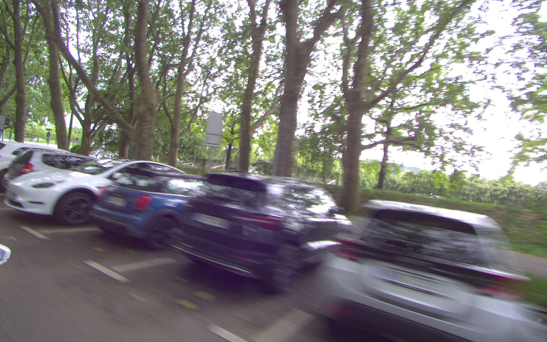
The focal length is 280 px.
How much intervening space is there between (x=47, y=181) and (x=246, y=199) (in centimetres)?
482

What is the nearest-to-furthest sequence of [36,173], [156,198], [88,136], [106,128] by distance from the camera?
1. [156,198]
2. [36,173]
3. [88,136]
4. [106,128]

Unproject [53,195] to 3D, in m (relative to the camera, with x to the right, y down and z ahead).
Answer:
(-4.44, 0.32, 5.65)

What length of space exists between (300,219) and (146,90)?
1069cm

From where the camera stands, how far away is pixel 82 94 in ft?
109

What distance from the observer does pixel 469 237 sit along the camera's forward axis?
2692mm

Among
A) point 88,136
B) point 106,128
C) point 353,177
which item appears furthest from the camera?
point 106,128

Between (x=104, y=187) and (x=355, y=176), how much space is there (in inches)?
450

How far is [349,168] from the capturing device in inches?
559

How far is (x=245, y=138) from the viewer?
18.0 meters

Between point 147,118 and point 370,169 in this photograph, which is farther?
point 370,169

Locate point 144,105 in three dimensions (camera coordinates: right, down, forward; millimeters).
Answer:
(-5477, -2946, 11843)

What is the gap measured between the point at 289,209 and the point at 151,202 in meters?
2.60

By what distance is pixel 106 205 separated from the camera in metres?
5.25

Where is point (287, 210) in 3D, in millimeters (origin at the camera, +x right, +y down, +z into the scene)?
(170, 419, 3846)

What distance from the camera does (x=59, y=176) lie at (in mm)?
5927

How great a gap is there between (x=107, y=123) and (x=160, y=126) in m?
6.03

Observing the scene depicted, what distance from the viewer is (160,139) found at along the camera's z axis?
123 feet

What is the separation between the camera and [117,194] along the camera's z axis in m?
5.23

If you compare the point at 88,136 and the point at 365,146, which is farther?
the point at 88,136

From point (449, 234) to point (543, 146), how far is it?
87.1 ft

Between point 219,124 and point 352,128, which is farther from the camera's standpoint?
point 352,128

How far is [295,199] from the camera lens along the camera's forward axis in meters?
4.21
